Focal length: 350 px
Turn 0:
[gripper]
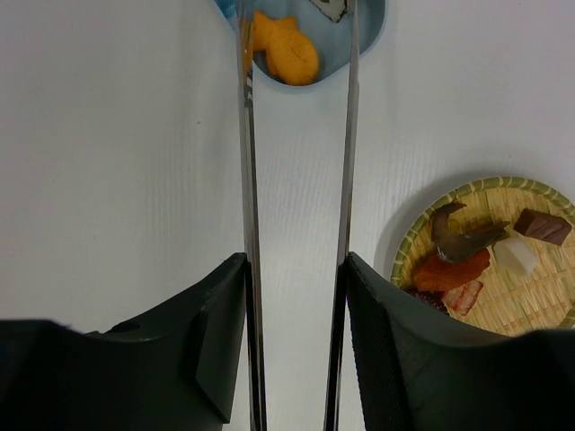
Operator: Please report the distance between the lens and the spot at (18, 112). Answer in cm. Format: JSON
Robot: {"result_cm": 26.9}
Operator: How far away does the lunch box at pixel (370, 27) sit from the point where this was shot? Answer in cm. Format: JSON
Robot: {"result_cm": 26.4}
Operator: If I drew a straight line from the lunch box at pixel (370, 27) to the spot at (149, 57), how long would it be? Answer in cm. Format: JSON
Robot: {"result_cm": 17.0}
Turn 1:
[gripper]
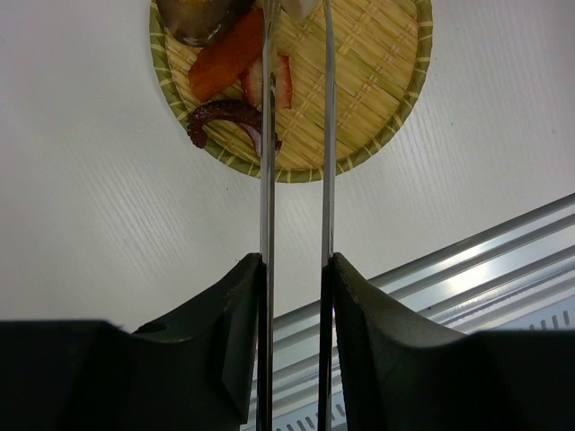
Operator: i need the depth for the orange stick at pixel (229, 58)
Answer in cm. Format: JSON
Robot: {"result_cm": 20.9}
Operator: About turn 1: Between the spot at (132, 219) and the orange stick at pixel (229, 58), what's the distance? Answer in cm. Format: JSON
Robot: {"result_cm": 14.4}
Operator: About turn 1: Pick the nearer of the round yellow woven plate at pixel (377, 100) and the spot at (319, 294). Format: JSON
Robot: {"result": "round yellow woven plate at pixel (377, 100)"}
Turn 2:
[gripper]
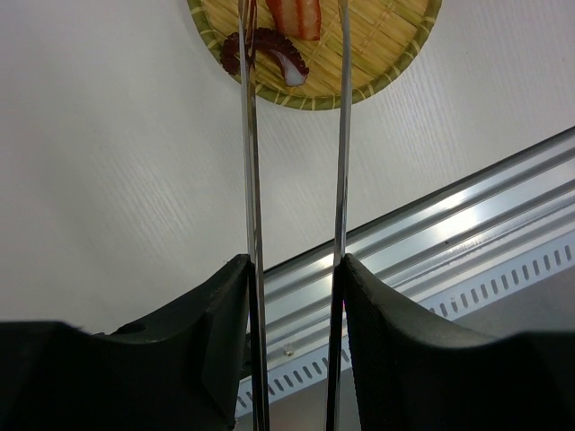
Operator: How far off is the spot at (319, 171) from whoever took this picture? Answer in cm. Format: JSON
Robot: {"result_cm": 29.7}
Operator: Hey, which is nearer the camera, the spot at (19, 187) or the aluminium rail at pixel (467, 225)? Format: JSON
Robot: {"result": "spot at (19, 187)"}
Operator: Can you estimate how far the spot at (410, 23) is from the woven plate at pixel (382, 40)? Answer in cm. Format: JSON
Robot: {"result_cm": 2.2}
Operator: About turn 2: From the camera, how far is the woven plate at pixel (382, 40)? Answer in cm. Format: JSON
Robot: {"result_cm": 25.5}
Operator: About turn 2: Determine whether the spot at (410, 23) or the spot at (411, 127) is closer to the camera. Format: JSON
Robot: {"result": "spot at (410, 23)"}
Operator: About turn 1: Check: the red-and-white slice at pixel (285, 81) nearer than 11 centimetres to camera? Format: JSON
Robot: {"result": false}
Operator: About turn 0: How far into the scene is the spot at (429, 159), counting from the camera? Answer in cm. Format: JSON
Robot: {"result_cm": 29.4}
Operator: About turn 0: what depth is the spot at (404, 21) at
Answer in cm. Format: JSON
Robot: {"result_cm": 27.1}
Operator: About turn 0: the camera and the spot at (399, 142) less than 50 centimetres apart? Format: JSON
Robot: {"result": true}
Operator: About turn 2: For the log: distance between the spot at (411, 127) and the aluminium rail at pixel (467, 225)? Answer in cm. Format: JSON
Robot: {"result_cm": 11.0}
